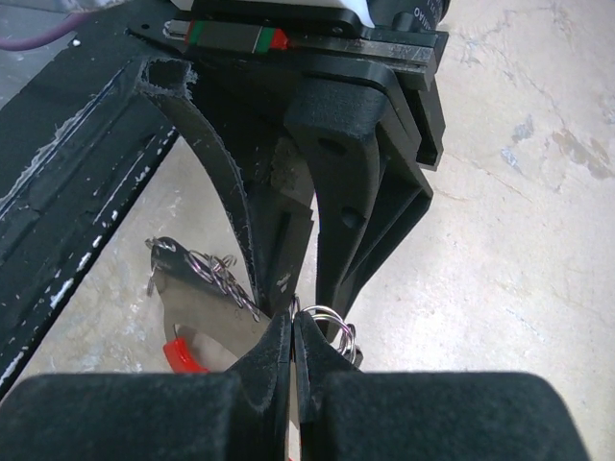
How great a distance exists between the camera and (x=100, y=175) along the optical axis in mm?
275

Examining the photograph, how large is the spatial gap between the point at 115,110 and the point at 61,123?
0.121 ft

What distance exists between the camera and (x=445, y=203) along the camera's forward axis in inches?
12.51

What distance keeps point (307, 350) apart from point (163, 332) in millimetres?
160

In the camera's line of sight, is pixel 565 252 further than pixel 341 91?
Yes

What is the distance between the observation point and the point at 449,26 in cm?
43.1

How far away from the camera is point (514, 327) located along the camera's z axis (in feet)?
0.911

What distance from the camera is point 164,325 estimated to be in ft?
0.745

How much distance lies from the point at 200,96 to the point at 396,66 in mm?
54

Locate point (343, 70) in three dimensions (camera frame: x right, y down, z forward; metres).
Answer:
(0.008, -0.036, 0.095)

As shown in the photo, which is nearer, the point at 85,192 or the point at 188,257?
the point at 188,257

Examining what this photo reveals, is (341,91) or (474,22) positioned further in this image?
(474,22)

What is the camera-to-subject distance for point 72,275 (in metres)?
0.240

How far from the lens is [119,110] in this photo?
0.302 metres

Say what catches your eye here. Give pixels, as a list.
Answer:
- ring [341, 331]

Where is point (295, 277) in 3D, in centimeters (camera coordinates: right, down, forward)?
(-0.6, 2.2, 19.3)

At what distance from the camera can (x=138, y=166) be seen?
0.284 m

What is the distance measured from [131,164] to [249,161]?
18.1 cm
